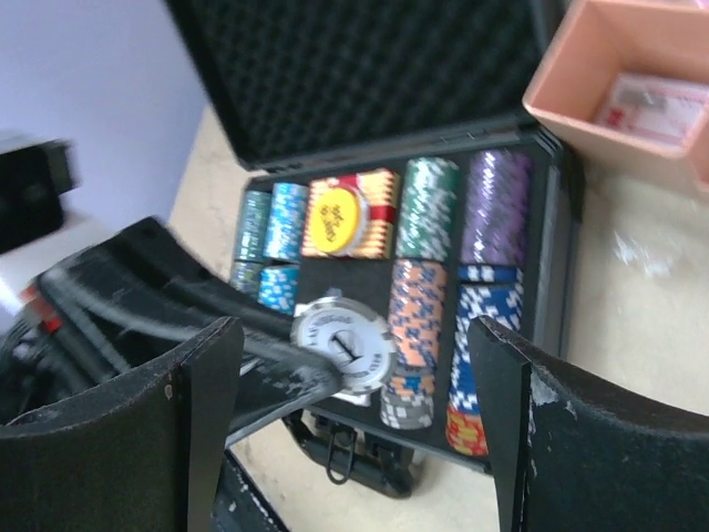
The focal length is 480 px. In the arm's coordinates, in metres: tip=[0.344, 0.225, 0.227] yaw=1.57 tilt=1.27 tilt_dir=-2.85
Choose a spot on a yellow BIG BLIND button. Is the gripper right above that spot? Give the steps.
Yellow BIG BLIND button: at (336, 222)
Spot straight below the gripper: (592, 361)
Gap right in the picture ≈ -0.146 m
Gap up in the picture ≈ 0.108 m
Picture right, in the arm's axes = (cos(yaw), sin(yaw)) = (cos(1.57), sin(1.57)) = (0.001, 1.000)
Picture up, in the arm's axes = (-sin(yaw), cos(yaw)) = (-1.000, 0.001)
Move = gap right × picture right + gap up × picture up = -0.146 × (0.001, 1.000) + 0.108 × (-1.000, 0.001) = (-0.108, -0.146) m
New position = tip + move = (0.344, 0.225) + (-0.108, -0.146) = (0.236, 0.079) m
Distance to move = √((-0.108)² + (-0.146)²) = 0.182 m
Lined up (within 0.02 m)? 0.182 ≥ 0.02, so no
